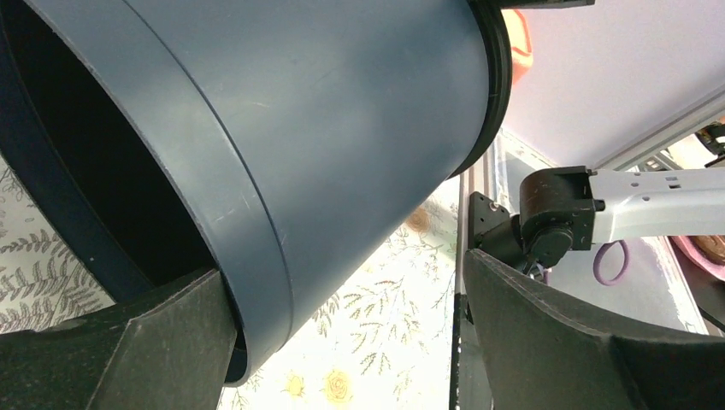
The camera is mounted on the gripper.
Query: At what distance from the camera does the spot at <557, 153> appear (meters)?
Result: About 0.76 m.
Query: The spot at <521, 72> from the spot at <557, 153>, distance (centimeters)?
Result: About 39 cm.
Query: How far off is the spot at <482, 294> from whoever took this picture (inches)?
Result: About 5 in.
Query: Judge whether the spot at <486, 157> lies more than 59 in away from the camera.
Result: No.
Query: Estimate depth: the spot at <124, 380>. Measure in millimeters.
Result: About 69 mm.
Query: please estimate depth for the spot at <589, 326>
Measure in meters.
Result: About 0.07 m.
